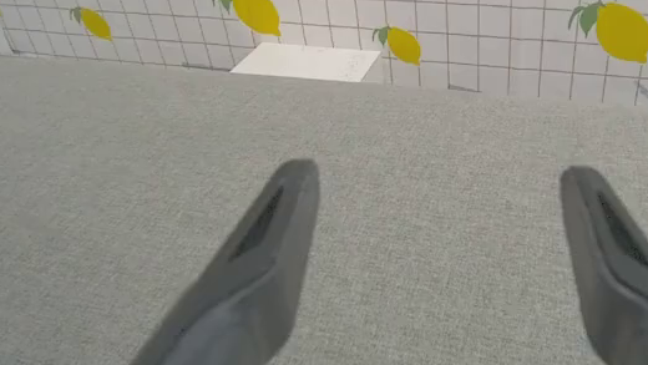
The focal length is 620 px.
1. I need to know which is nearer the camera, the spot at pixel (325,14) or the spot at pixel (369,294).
spot at pixel (369,294)
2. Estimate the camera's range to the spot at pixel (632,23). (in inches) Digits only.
28.9
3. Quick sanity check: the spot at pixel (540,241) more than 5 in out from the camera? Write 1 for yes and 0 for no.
1
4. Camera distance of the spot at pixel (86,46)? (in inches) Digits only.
44.8
